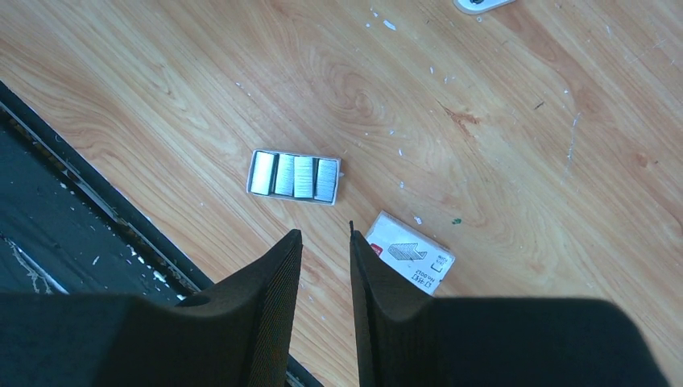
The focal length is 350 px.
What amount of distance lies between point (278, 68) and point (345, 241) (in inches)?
4.86

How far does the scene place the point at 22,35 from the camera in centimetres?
23.8

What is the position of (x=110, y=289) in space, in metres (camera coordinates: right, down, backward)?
(-0.174, 0.074, -0.262)

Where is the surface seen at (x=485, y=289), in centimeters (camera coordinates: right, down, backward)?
(10.0, 6.7, -23.5)

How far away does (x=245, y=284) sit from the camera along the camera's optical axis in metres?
0.086

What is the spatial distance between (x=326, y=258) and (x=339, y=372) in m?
0.089

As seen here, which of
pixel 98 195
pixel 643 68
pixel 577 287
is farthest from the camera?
pixel 98 195

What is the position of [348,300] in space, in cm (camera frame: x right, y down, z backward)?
(0.7, 7.7, -24.5)

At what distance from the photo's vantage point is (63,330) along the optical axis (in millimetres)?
31

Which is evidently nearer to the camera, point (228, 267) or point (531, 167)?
point (531, 167)

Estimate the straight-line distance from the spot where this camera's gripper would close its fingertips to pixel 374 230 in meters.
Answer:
0.076

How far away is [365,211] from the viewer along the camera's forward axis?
234 millimetres

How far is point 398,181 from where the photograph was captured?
0.229 m

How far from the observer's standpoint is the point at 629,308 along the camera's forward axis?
227mm

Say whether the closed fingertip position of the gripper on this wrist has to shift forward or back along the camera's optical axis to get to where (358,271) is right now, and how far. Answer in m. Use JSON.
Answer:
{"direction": "back", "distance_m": 0.051}

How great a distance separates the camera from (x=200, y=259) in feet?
0.824

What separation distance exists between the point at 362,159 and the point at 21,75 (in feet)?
0.814

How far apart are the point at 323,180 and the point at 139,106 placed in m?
0.139

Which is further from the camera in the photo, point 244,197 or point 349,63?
point 244,197

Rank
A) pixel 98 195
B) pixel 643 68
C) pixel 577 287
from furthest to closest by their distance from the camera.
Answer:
pixel 98 195 → pixel 577 287 → pixel 643 68

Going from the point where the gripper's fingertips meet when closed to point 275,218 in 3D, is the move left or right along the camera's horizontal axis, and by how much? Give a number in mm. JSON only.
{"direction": "left", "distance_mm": 38}

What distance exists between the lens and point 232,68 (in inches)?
8.97

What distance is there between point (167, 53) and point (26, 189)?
15.1 cm

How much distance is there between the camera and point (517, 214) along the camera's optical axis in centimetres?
22.5

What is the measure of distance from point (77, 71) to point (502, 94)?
11.23 inches

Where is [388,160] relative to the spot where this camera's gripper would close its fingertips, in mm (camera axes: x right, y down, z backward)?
(39, -40, -78)
